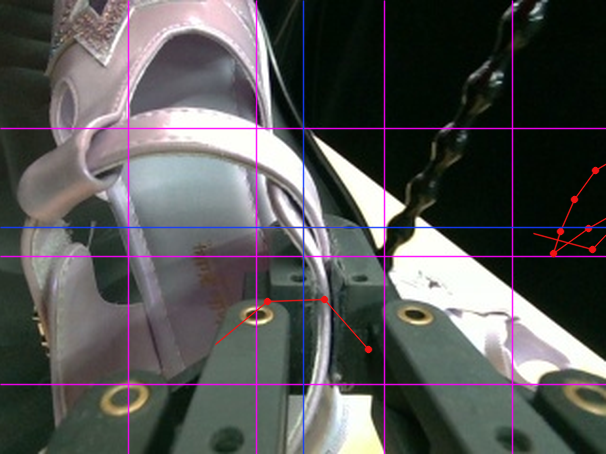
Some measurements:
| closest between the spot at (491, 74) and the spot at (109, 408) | spot at (109, 408) |
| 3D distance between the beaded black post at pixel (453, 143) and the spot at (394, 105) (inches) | 40.9 |
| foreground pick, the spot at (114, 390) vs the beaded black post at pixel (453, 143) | spot at (114, 390) |
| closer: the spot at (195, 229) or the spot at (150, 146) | spot at (150, 146) |
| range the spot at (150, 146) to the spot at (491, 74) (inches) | 6.6 |
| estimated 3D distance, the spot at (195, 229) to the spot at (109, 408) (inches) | 3.1 |
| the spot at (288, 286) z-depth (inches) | 3.3 |
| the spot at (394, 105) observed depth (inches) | 46.6 |
